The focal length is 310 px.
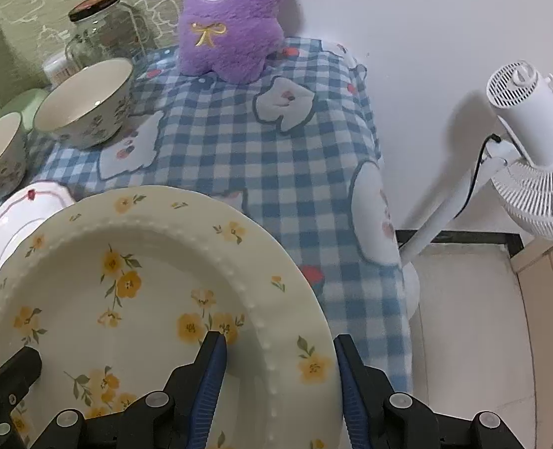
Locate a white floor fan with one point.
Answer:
(549, 156)

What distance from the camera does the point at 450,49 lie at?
1.297 ft

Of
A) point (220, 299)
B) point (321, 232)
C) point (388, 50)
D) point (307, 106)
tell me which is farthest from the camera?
point (388, 50)

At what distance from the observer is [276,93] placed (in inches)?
12.79

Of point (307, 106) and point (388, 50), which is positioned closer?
point (307, 106)

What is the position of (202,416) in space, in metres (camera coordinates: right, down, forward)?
(-0.021, 0.053, 0.072)

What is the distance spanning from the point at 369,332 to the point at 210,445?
13.9 centimetres

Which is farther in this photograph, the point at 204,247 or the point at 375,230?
the point at 375,230

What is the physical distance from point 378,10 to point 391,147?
322 millimetres

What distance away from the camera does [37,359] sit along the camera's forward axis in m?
0.116

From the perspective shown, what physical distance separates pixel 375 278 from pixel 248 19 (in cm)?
29.6

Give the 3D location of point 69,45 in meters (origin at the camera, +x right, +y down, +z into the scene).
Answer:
(-0.263, -0.244, 0.279)

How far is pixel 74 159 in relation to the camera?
0.302m

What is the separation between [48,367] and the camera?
0.390 feet

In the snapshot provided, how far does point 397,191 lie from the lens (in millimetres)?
762

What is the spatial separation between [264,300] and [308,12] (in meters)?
0.434

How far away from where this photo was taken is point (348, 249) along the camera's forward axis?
23.2 cm

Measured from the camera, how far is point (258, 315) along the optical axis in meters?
0.109
